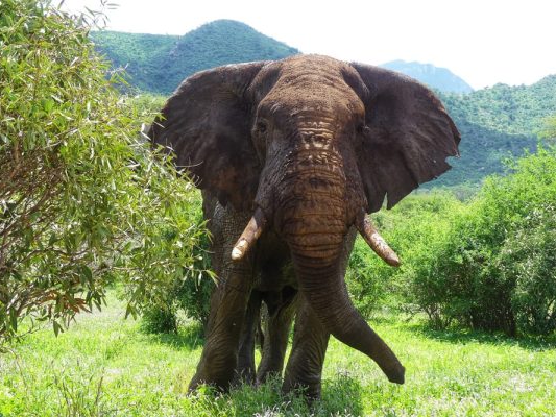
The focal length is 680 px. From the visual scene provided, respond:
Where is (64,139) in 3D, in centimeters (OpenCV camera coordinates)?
(-118, -38, 376)

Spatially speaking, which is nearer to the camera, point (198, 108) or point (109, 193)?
point (109, 193)

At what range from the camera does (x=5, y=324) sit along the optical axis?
4.26 m

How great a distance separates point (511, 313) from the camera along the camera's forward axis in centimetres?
1773

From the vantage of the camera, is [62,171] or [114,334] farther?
[114,334]

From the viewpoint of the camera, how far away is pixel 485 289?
17725 millimetres

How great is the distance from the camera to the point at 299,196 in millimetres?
5392

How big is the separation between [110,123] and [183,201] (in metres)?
1.03

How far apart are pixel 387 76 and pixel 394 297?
15.0m

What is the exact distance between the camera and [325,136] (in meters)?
5.70

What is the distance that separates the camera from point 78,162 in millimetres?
3930

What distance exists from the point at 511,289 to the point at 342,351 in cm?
602

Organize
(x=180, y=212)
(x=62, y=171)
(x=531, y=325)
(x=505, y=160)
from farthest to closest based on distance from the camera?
(x=505, y=160) → (x=531, y=325) → (x=180, y=212) → (x=62, y=171)

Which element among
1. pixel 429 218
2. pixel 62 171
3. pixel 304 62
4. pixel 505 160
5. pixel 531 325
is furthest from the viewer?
pixel 429 218

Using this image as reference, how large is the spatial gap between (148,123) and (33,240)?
42.7 inches

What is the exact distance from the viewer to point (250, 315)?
828 centimetres

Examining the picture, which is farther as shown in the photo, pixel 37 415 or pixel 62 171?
pixel 37 415

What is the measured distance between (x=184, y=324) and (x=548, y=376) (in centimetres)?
1275

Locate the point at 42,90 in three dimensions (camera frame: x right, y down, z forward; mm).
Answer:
(-1243, -624, 3581)

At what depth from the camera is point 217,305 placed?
725 centimetres

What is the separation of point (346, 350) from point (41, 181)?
33.9 ft

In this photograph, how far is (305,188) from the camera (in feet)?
17.7

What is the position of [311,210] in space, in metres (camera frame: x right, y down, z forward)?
(0.26, 0.01, 5.35)
